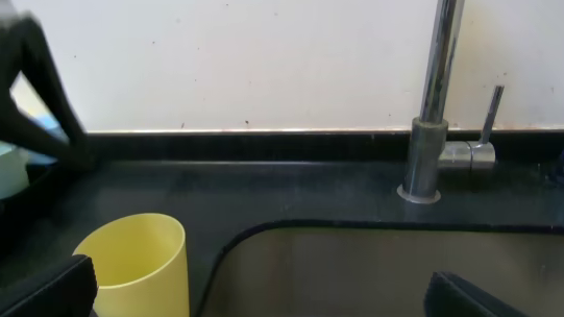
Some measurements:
Input: What's the sideways correction so the jaws line up with the yellow cup seen at (x=141, y=268)? A rough figure will do. Answer in a sentence.
Output: That's 97 mm left.
Input: Question for the scene: gripper goes 200 mm ahead in its facing direction — is the yellow cup seen at (x=141, y=268) still beyond it?
Output: no
